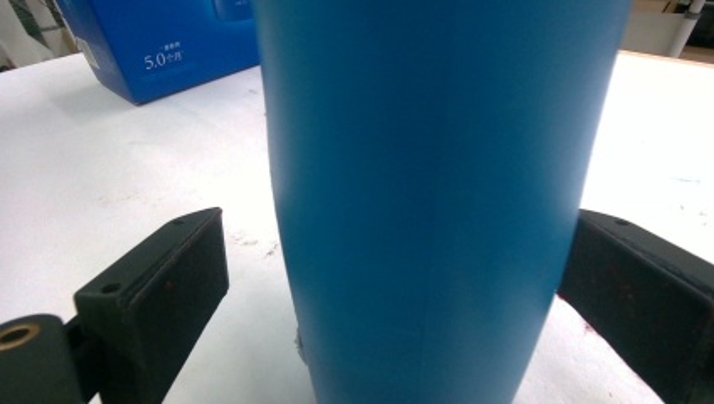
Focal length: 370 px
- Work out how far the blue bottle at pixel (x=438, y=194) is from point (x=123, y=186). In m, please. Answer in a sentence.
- The actual distance between the blue bottle at pixel (x=438, y=194) and point (x=123, y=186) is close to 0.264 meters.
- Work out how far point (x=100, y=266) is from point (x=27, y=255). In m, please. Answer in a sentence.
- The actual distance between point (x=100, y=266) and point (x=27, y=255) is close to 0.050 meters.
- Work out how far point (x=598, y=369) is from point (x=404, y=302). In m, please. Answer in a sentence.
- The actual distance between point (x=598, y=369) and point (x=404, y=302) is close to 0.125 meters.
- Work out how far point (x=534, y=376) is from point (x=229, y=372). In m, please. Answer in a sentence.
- The actual distance between point (x=534, y=376) and point (x=229, y=372) is close to 0.120 meters.
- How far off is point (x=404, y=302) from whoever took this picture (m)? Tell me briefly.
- Point (x=404, y=302) lies at roughly 0.060 meters from the camera.
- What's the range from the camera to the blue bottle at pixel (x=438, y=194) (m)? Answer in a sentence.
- From the viewpoint of this photo, the blue bottle at pixel (x=438, y=194) is 0.051 meters away.
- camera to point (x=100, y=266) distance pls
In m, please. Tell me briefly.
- Point (x=100, y=266) sits 0.195 meters from the camera.
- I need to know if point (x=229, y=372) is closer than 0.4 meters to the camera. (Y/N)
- Y
